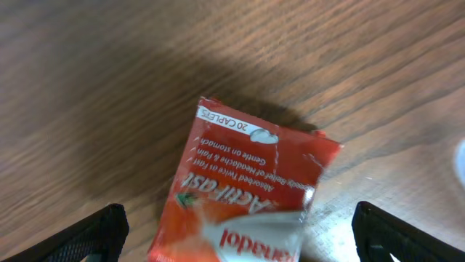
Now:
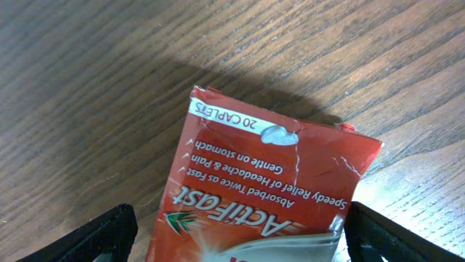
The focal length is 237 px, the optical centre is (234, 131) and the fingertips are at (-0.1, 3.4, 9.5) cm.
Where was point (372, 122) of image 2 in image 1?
[341, 131]
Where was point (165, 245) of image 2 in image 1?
[174, 219]
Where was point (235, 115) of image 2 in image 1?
[231, 120]
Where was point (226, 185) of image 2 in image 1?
[222, 173]
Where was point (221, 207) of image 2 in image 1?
[218, 189]
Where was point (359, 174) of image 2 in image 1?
[323, 167]
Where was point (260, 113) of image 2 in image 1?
[250, 119]
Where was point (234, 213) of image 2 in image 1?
[228, 195]
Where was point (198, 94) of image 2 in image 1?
[204, 103]
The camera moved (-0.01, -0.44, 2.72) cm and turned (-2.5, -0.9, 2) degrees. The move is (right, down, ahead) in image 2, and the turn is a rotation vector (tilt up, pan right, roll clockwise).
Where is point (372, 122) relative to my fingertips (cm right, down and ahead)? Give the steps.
In image 1: (341, 131)
Lens distortion: small
With the camera's turn undone = (341, 131) rotated by (2.5, 0.9, -2) degrees = (345, 117)
Disparity in x = 345 − 372 = -27 px
Pixels from centre = 345 − 234 = 111 px
Depth = (focal length × move right − pixels from centre × move ahead) ÷ disparity = (237 × (-0.01) − 111 × 2.72) ÷ (-27) = (-2.37 − 301.92) ÷ (-27) = -304.29 ÷ (-27) = 11.3 cm
Right of the camera = (x − centre x) × depth ÷ focal length = (372 − 234) × 11.3 ÷ 237 = 6.6 cm
Down from the camera = (y − centre y) × depth ÷ focal length = (122 − 131) × 11.3 ÷ 237 = -0.4 cm
From the fingertips = (right, down, depth) − fingertips = (6.6, -0.4, 11.3) − (-0.1, 3.4, 9.5) = (6.7, -3.8, 1.8) cm
Would the fingertips close on that exact spot? no
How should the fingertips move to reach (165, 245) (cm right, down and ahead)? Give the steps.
In image 1: (174, 219)
Lens distortion: small
With the camera's turn undone = (174, 219) rotated by (2.5, 0.9, -2) degrees = (182, 209)
Disparity in y = 209 − 245 = -36 px
Pixels from centre = 209 − 131 = 78 px
Depth = (focal length × move down − pixels from centre × move ahead) ÷ disparity = (237 × (-0.44) − 78 × 2.72) ÷ (-36) = (-104.28 − 212.16) ÷ (-36) = -316.44 ÷ (-36) = 8.8 cm
Right of the camera = (x − centre x) × depth ÷ focal length = (165 − 234) × 8.8 ÷ 237 = -2.6 cm
Down from the camera = (y − centre y) × depth ÷ focal length = (245 − 131) × 8.8 ÷ 237 = 4.2 cm
From the fingertips = (right, down, depth) − fingertips = (-2.6, 4.2, 8.8) − (-0.1, 3.4, 9.5) = (-2.5, 0.8, -0.7) cm
Would the fingertips close on that exact spot? maybe
